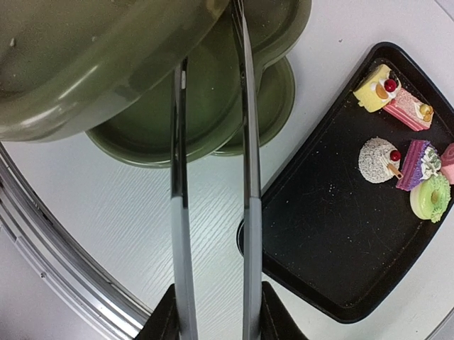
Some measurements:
Operator: In which direction, left or right, would the green doughnut travel across the frame if it were brought toward the middle?
Robot: Left.
Operator: Suppose the photo is turned upside down. Does the yellow cake end up nearer the top than the green doughnut?
Robot: No.
Operator: If the image is revealed gradually from the bottom up, which of the green doughnut or the yellow cake appears last?
Robot: The yellow cake.
Operator: With the camera held level facing north, which way from centre lies the green doughnut, east or west?
Robot: East.
